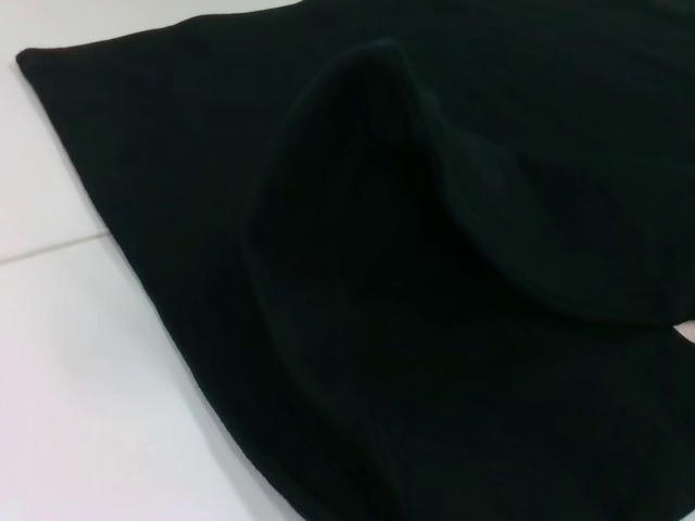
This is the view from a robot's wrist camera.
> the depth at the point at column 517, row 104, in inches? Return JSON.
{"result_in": 16.7}
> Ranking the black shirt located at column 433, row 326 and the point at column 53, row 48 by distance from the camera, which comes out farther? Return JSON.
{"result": "point at column 53, row 48"}
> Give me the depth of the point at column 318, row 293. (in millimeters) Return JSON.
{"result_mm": 280}
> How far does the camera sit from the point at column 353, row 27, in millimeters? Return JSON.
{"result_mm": 480}
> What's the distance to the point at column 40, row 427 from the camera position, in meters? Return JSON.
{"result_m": 0.233}
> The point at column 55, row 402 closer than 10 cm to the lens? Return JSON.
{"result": false}
